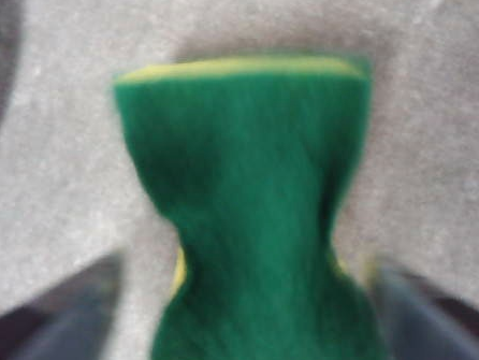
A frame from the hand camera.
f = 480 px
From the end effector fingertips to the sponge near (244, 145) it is 34 millimetres.
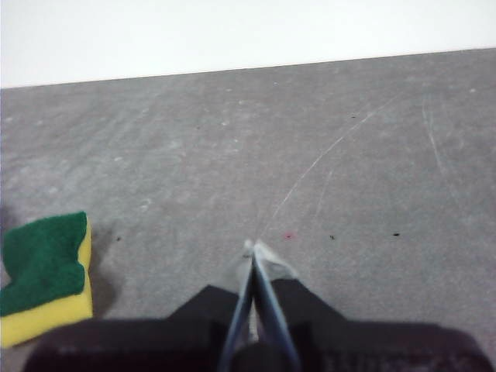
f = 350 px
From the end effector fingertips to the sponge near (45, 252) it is 214 millimetres.
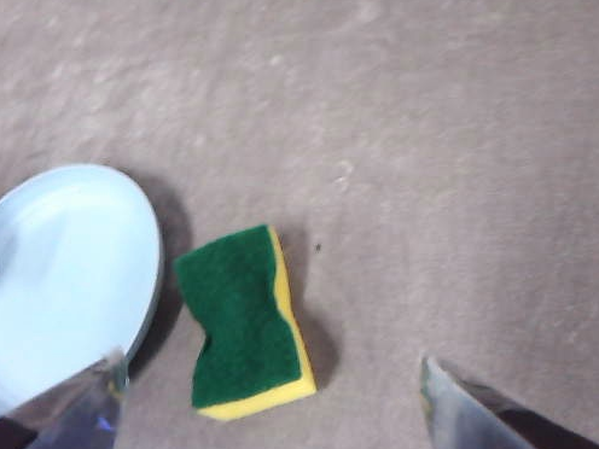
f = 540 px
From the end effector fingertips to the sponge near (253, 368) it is 160 millimetres.
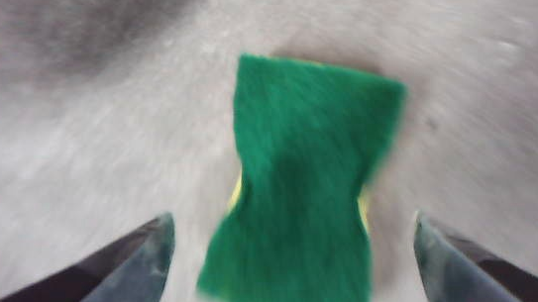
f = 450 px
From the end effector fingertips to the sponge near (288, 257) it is 44 millimetres.
